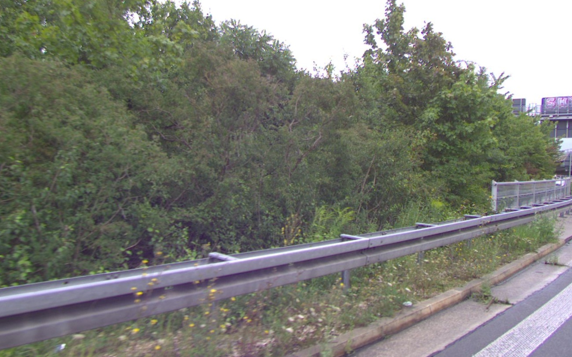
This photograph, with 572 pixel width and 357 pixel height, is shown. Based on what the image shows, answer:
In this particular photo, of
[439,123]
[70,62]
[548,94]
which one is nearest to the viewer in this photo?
[70,62]

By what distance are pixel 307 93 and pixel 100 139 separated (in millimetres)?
4136

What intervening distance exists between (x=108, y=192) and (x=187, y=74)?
7.93 feet

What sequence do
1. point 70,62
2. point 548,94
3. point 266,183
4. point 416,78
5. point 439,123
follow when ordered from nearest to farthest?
point 70,62 < point 266,183 < point 439,123 < point 416,78 < point 548,94

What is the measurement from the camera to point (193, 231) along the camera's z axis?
21.9 feet

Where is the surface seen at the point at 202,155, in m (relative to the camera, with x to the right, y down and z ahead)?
(-1.28, -0.33, 6.59)

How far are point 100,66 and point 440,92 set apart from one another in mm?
12732

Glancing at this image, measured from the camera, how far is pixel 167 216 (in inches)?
255

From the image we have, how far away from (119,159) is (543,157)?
2928 centimetres

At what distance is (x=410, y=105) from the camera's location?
1537 centimetres

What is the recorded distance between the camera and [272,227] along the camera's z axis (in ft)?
24.9

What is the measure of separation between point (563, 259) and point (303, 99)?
17.4 feet

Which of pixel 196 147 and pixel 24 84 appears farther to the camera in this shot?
pixel 196 147

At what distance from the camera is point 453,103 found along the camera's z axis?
14.1 meters

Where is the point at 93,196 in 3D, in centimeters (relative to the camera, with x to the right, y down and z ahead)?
(-265, 24, 581)

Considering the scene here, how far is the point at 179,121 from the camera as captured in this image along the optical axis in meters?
7.70

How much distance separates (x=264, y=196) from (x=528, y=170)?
22.4 meters

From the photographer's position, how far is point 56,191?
507 centimetres

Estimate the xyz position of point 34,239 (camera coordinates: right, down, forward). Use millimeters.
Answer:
(-2906, 683, 4812)

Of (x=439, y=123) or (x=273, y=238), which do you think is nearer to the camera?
(x=273, y=238)

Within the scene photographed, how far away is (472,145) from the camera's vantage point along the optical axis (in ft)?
46.2

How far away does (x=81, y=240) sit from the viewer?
5.58 m

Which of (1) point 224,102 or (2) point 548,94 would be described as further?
(2) point 548,94
